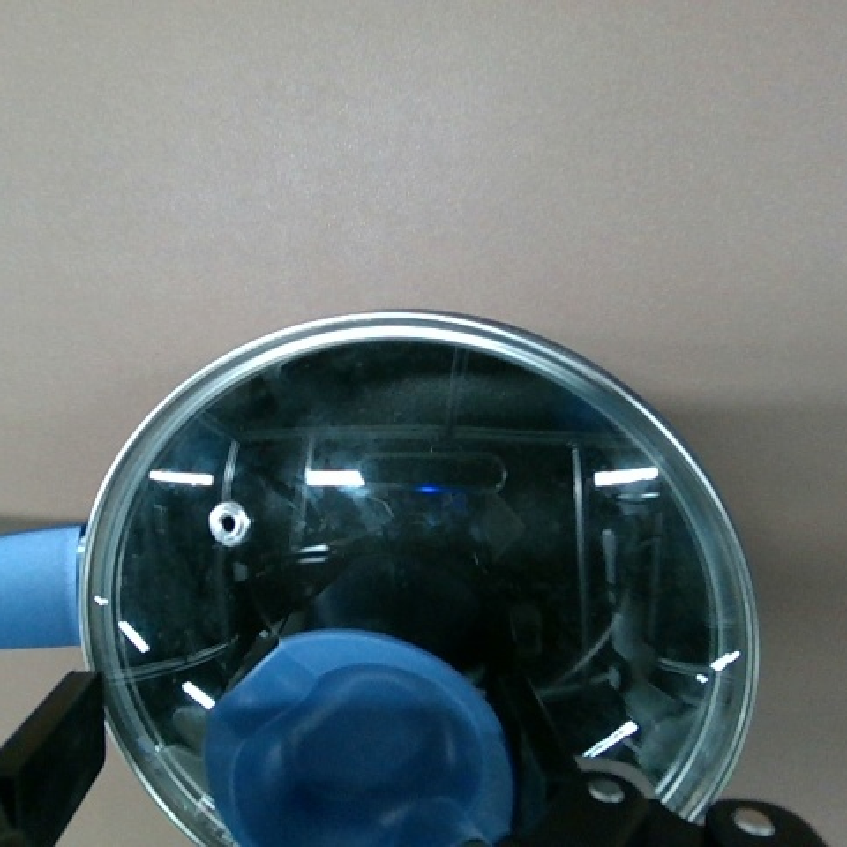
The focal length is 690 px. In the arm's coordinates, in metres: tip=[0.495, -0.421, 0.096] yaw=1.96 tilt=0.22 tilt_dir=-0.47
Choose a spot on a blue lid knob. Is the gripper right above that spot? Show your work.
Blue lid knob: pixel (366, 742)
Going straight down, the gripper lands at: (299, 689)
Error right in the image: about 0.021 m
Error up in the image: about 0.014 m (as if seen from straight overhead; perspective puts the point's pixel below the landing spot)
Image right, in the arm's axes = (cos(yaw), sin(yaw)) = (cos(1.96), sin(1.96)) = (-0.379, 0.925)
Image up, in the arm's axes = (-sin(yaw), cos(yaw)) = (-0.925, -0.379)
Move = error right * image right + error up * image up = 0.021 * (-0.379, 0.925) + 0.014 * (-0.925, -0.379) = (-0.021, 0.014) m
Target = tip + move = (0.495, -0.421) + (-0.021, 0.014) = (0.474, -0.407) m
Length of the move = sqrt((-0.021)^2 + 0.014^2) = 0.025 m
Lined up (within 0.02 m)? 0.025 >= 0.02, so no
